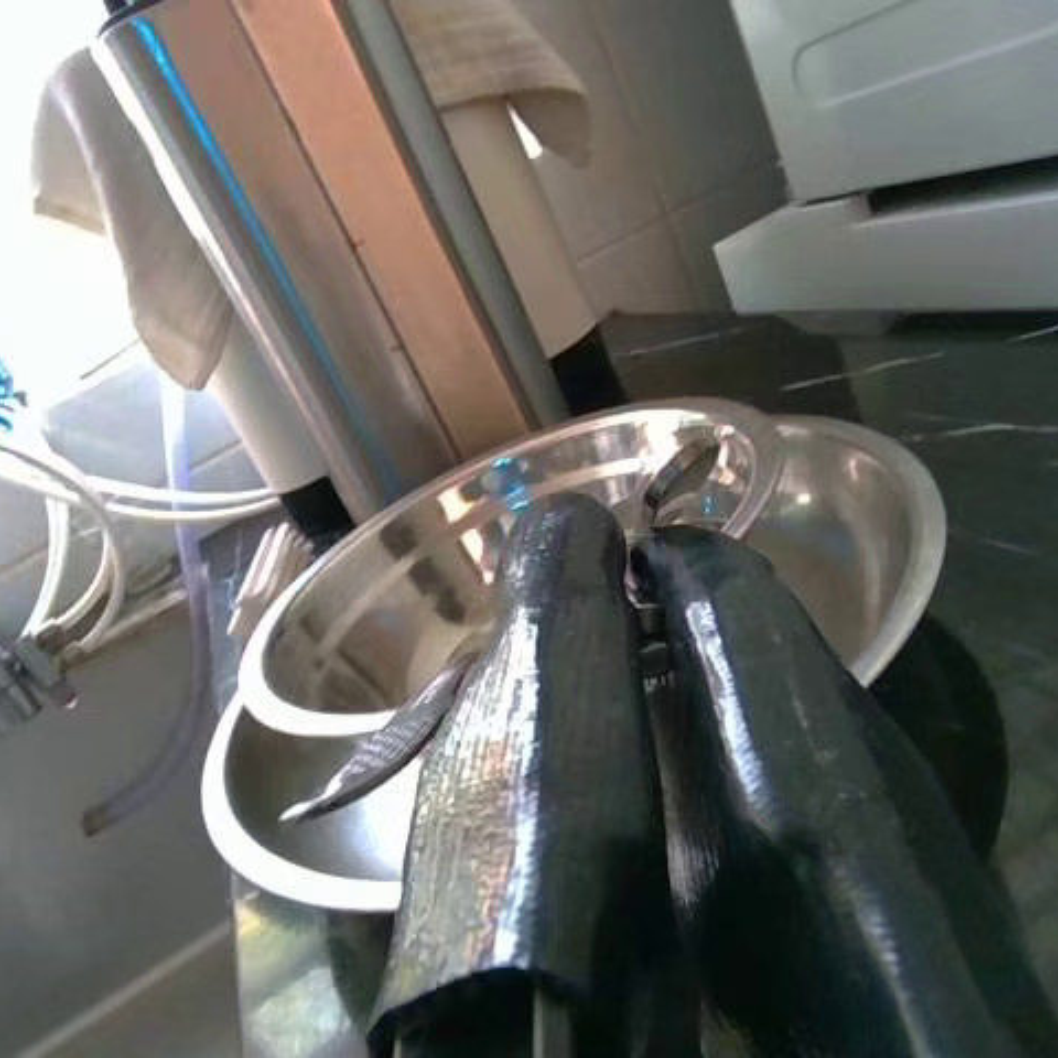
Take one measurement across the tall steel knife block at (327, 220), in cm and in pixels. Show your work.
Real span ~ 10.7 cm
Endpoints: (218, 276), (454, 157)
Span in pixels = sqrt((454 - 218)**2 + (276 - 157)**2) = 264 px
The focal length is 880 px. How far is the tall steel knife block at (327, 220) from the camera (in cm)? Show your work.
Distance from the camera = focal length * real span / span in pixels = 880 * 10.7 / 264 = 35.7 cm
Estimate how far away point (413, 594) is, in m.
0.275
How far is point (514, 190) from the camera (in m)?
0.477
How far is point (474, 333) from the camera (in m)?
0.367
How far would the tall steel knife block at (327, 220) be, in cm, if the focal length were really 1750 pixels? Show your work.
Distance from the camera = focal length * real span / span in pixels = 1750 * 10.7 / 264 = 70.9 cm
